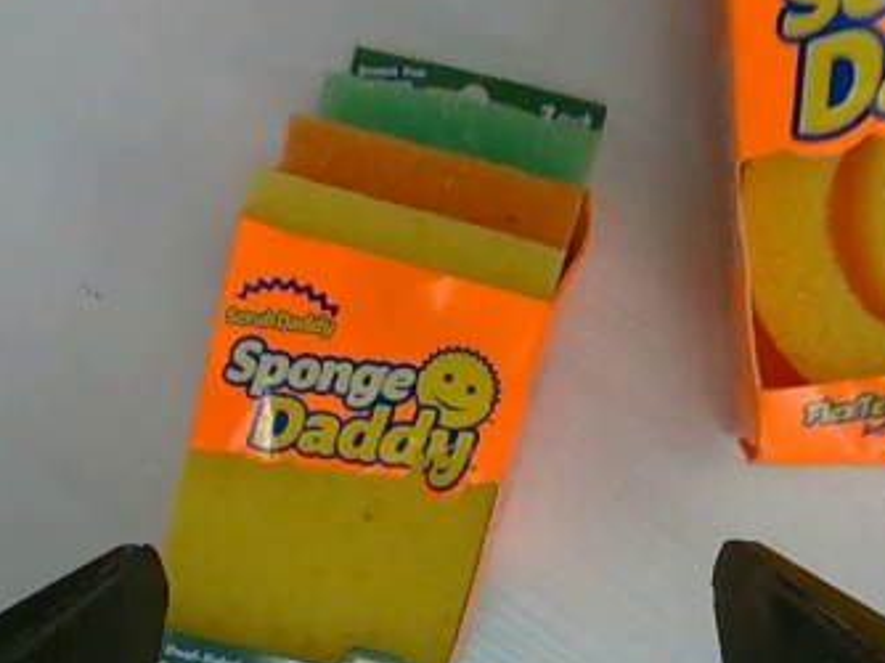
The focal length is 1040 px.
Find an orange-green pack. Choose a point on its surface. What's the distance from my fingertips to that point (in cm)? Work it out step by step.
Where the fingertips would meet: pixel (436, 573), depth ≈ 14.9 cm
Orange-green pack: pixel (401, 271), depth ≈ 21.2 cm
Ahead = object depth - fingertip depth = 21.2 - 14.9 = 6.3 cm
Right of the fingertips ≈ -0.7 cm
Down from the fingertips ≈ -5.3 cm
Total distance = √(ahead² + right² + down²) = √(6.3² + (-0.7)² + (-5.3)²) = 8.3 cm
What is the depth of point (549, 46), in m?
0.263
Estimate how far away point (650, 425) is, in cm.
27.8
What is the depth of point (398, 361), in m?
0.215
